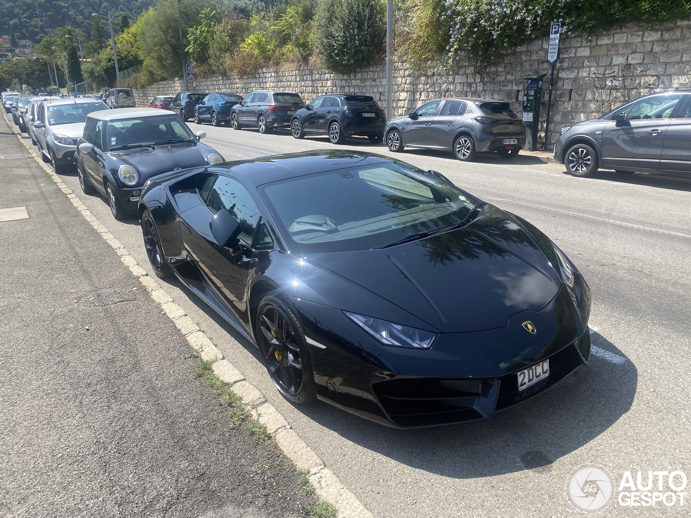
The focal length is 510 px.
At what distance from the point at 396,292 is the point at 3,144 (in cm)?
2385

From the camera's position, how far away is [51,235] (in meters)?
7.40

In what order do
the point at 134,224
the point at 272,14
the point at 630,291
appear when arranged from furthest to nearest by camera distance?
the point at 272,14, the point at 134,224, the point at 630,291

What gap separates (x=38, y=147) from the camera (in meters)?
17.1

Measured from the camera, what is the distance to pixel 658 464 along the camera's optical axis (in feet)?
8.05

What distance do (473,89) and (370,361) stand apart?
692 inches

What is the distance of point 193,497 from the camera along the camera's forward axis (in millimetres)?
2445

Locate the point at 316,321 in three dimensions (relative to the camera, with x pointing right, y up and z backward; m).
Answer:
(-0.16, -0.34, -2.74)

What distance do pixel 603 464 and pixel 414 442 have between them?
0.93m

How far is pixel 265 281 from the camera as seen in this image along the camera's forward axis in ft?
10.5

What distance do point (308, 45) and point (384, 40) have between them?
283 inches

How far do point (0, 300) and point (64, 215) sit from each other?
3928 mm

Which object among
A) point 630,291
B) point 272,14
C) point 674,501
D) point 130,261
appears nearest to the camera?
point 674,501

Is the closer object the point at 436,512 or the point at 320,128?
the point at 436,512

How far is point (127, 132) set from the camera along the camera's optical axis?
8688 millimetres

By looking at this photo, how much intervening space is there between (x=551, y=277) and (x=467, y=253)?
0.52m

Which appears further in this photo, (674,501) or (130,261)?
(130,261)

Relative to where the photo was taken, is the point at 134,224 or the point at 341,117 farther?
the point at 341,117

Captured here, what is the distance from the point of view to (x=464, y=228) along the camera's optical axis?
346cm

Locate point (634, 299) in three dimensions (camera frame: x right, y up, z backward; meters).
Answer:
(2.51, -0.36, -4.41)

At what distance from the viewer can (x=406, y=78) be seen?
21.2m

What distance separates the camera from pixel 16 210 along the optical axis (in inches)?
357

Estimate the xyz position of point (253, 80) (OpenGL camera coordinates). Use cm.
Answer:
(-638, 1235, -3503)
